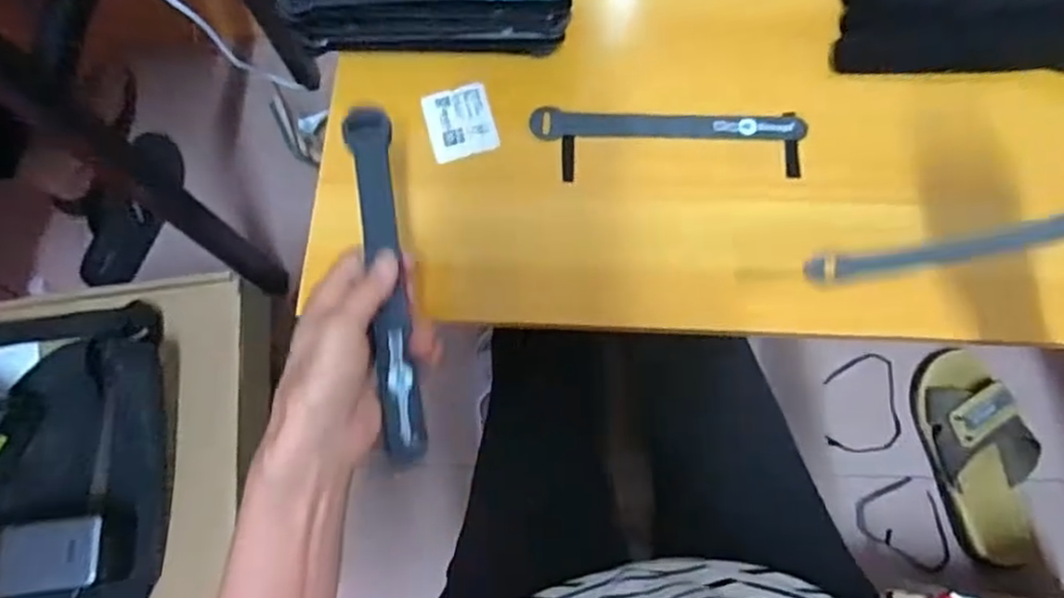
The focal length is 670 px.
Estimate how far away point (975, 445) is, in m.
0.82
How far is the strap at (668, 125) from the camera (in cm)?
49.9
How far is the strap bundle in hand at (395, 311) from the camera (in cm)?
37.2
